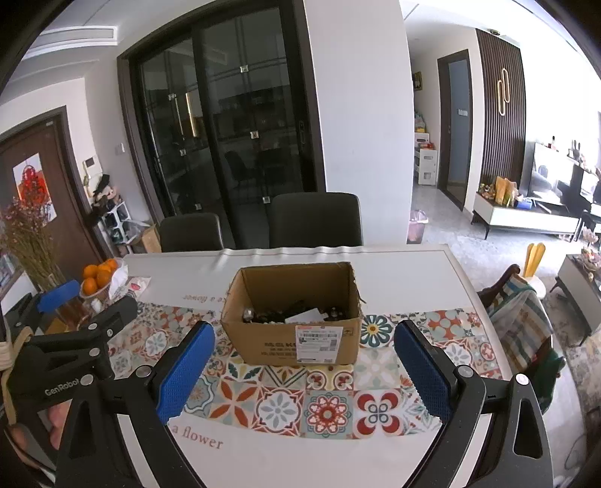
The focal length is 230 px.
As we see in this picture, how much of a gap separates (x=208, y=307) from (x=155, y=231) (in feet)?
5.66

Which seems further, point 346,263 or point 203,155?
point 203,155

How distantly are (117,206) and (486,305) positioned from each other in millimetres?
2624

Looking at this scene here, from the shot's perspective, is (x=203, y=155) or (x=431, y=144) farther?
(x=431, y=144)

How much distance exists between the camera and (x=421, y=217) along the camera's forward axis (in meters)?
1.90

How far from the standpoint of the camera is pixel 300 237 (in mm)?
951

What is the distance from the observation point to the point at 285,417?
1.151 ft

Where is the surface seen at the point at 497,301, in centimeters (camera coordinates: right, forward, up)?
(55.5, 48.4, -12.4)

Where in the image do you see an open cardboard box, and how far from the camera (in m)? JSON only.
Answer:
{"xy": [301, 345], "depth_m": 0.386}

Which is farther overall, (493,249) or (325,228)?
(493,249)

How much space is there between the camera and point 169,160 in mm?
1637

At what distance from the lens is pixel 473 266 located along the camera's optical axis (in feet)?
5.33

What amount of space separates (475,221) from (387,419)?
2719 millimetres

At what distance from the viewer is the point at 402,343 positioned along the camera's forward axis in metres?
0.10

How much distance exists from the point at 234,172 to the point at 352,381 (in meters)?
1.64

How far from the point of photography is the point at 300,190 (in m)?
1.65

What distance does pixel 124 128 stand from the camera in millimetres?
1287

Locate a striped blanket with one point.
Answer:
[522,319]

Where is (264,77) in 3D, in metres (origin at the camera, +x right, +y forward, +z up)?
(-0.267, 1.184, 1.208)
